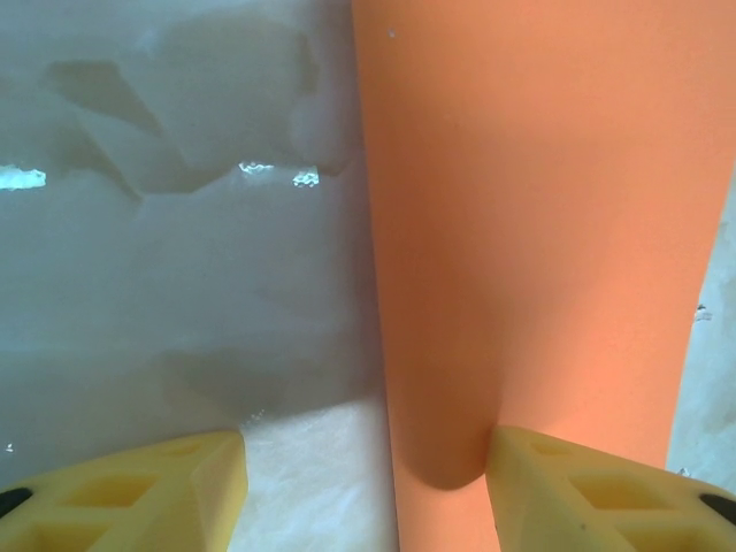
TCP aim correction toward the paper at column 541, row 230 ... Right by 32 mm, up by 44 mm
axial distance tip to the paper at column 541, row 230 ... 8 mm
